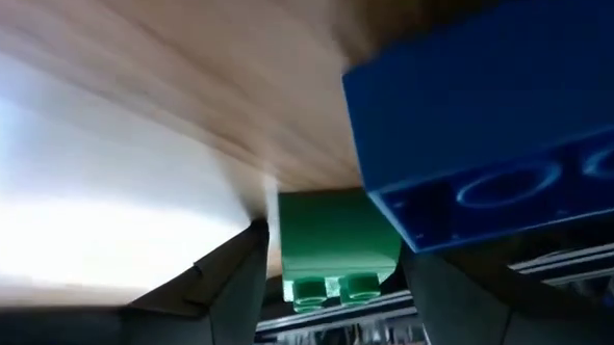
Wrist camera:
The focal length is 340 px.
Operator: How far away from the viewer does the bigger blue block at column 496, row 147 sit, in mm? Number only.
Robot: 42
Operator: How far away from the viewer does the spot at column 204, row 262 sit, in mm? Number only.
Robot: 76
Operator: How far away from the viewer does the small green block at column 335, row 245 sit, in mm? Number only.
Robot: 86
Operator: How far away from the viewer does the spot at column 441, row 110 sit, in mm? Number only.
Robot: 46
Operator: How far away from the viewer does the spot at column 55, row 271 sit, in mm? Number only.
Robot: 123
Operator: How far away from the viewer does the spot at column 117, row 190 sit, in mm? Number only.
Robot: 78
